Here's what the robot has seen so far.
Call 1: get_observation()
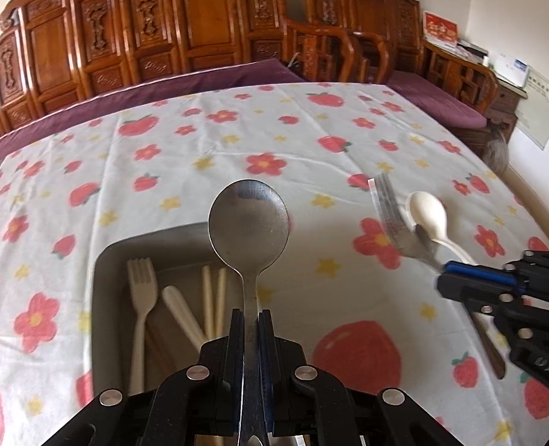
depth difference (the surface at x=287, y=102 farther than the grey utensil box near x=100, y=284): 34 centimetres
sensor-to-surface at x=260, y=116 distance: 48 centimetres
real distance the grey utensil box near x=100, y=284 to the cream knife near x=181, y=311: 7 centimetres
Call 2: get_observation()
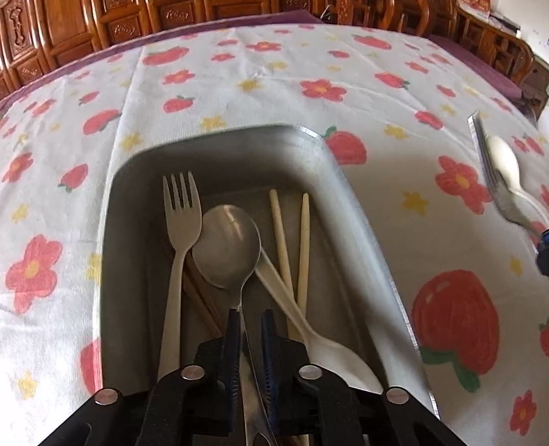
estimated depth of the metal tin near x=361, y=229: 13 centimetres
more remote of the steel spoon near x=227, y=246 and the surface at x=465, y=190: the surface at x=465, y=190
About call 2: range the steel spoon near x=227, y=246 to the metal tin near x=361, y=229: 7 centimetres
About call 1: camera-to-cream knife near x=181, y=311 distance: 22 centimetres
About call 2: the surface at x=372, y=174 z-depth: 22 centimetres
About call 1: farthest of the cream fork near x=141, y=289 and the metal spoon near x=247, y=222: the cream fork
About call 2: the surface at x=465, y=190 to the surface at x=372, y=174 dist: 10 centimetres
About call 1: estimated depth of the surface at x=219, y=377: 8 centimetres
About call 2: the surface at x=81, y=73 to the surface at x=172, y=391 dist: 58 centimetres
